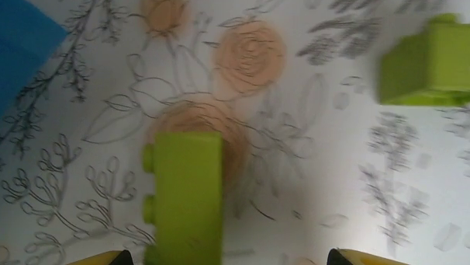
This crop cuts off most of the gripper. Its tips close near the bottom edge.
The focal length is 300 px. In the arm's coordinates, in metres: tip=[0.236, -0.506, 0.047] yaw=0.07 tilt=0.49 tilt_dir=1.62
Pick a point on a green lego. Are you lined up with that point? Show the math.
Green lego: pixel (184, 160)
Going straight down, the gripper lands at: (230, 264)
Offset right in the image ≈ -0.013 m
Offset up in the image ≈ 0.032 m
Image right, in the arm's axes = (cos(yaw), sin(yaw)) = (cos(0.07), sin(0.07)) = (0.998, 0.070)
Image up, in the arm's axes = (-sin(yaw), cos(yaw)) = (-0.070, 0.998)
Move = offset right × image right + offset up × image up = -0.013 × (0.998, 0.070) + 0.032 × (-0.070, 0.998) = (-0.015, 0.031) m
Goal = tip + move = (0.236, -0.506) + (-0.015, 0.031) = (0.221, -0.475) m
Length of the move = √((-0.015)² + 0.031²) = 0.034 m
Lined up (within 0.02 m)? 0.034 ≥ 0.02, so no
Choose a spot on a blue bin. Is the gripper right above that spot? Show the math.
Blue bin: pixel (15, 38)
Going straight down, the gripper lands at: (230, 264)
Offset right in the image ≈ -0.058 m
Offset up in the image ≈ 0.066 m
Image right, in the arm's axes = (cos(yaw), sin(yaw)) = (cos(0.07), sin(0.07)) = (0.998, 0.070)
Image up, in the arm's axes = (-sin(yaw), cos(yaw)) = (-0.070, 0.998)
Move = offset right × image right + offset up × image up = -0.058 × (0.998, 0.070) + 0.066 × (-0.070, 0.998) = (-0.063, 0.062) m
Goal = tip + move = (0.236, -0.506) + (-0.063, 0.062) = (0.173, -0.444) m
Length of the move = √((-0.063)² + 0.062²) = 0.088 m
Lined up (within 0.02 m)? 0.088 ≥ 0.02, so no
